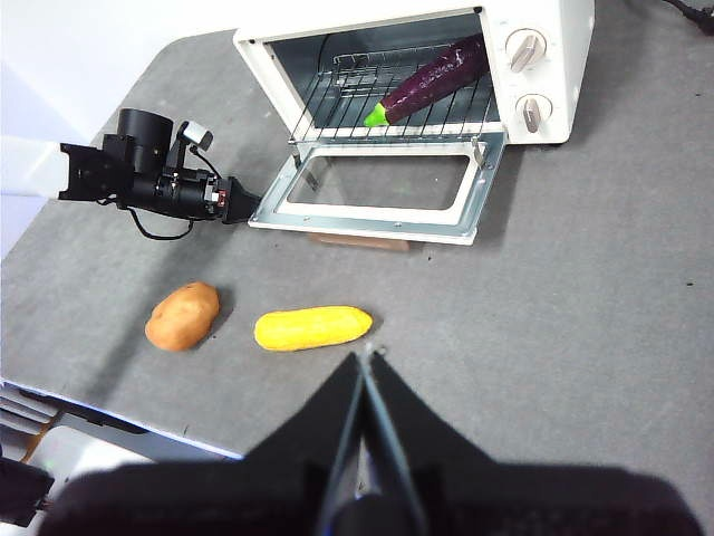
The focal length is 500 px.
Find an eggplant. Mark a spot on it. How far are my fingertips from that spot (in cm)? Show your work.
Where the fingertips would meet: pixel (365, 363), depth ~ 13.4 cm
Eggplant: pixel (462, 64), depth ~ 53.8 cm
Ahead = object depth - fingertip depth = 53.8 - 13.4 = 40.4 cm
Right of the fingertips ~ 10.3 cm
Down from the fingertips ~ -24.2 cm
Straight-line distance = sqrt(ahead**2 + right**2 + down**2) = sqrt(40.4**2 + 10.3**2 + (-24.2)**2) = 48.2 cm
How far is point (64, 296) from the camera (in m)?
0.763
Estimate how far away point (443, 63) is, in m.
0.542
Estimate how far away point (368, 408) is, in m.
0.108
